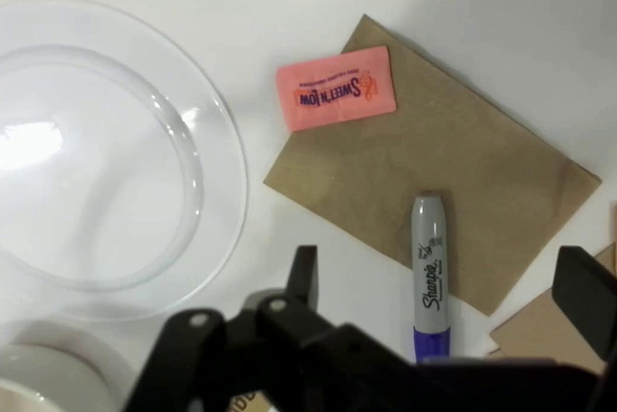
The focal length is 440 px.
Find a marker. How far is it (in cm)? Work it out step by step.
Location: (427, 215)
Endpoints: (414, 277), (447, 276)
Span in the image = sqrt((447 - 414)^2 + (277 - 276)^2) = 33 px
True span ≈ 2.0 cm
Depth = focal length * true span / span in the image = 440 * 2.0 / 33 = 26.7 cm
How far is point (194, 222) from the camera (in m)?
0.261
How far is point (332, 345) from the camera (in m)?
0.092
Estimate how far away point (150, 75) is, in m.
0.236
